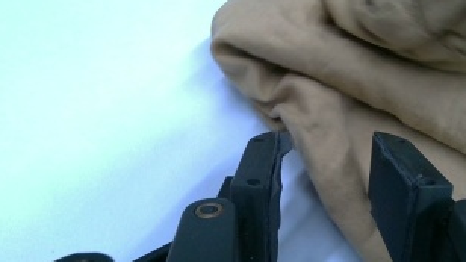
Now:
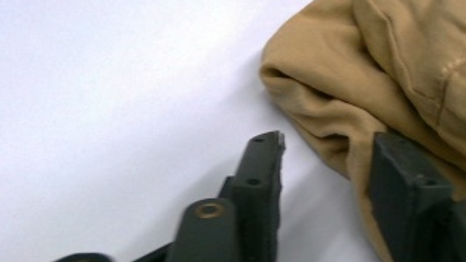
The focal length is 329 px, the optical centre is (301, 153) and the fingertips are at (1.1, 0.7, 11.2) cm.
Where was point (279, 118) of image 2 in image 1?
[241, 105]
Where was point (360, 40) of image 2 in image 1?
[324, 10]
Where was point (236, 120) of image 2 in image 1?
[197, 108]
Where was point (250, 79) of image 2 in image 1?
[206, 62]
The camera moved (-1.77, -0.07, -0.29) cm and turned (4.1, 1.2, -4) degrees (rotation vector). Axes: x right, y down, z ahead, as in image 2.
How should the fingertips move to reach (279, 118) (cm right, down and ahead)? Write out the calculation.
In image 1: (241, 105)
Lens distortion: small
Without the rotation = (241, 105) rotated by (-4.1, -1.2, 4) degrees = (237, 124)
Parallax in x = 237 - 279 = -42 px
Pixels from centre = 237 - 301 = -64 px
Depth = (focal length · move right - pixels from centre · move ahead) / parallax = (329 · (-1.77) - (-64) · (-0.29)) / (-42) = (-582.33 - 18.56) / (-42) = -600.89 / (-42) = 14.3 cm
Right of the camera = (x - centre x) · depth / focal length = (279 - 301) · 14.3 / 329 = -1.0 cm
Down from the camera = (y - centre y) · depth / focal length = (118 - 153) · 14.3 / 329 = -1.5 cm
From the fingertips = (right, down, depth) - fingertips = (-1.0, -1.5, 14.3) - (1.1, 0.7, 11.2) = (-2.1, -2.2, 3.1) cm
Is that point where the fingertips would close? no
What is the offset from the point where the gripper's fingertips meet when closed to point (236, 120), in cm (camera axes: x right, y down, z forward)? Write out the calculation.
In image 1: (197, 108)
Lens distortion: small
Without the rotation = (197, 108) rotated by (-4.1, -1.2, 4) degrees = (193, 124)
Parallax in x = 193 - 236 = -43 px
Pixels from centre = 193 - 301 = -108 px
Depth = (focal length · move right - pixels from centre · move ahead) / parallax = (329 · (-1.77) - (-108) · (-0.29)) / (-43) = (-582.33 - 31.32) / (-43) = -613.65 / (-43) = 14.3 cm
Right of the camera = (x - centre x) · depth / focal length = (236 - 301) · 14.3 / 329 = -2.8 cm
Down from the camera = (y - centre y) · depth / focal length = (120 - 153) · 14.3 / 329 = -1.4 cm
From the fingertips = (right, down, depth) - fingertips = (-2.8, -1.4, 14.3) - (1.1, 0.7, 11.2) = (-3.9, -2.1, 3.1) cm
Is that point where the fingertips would close? no
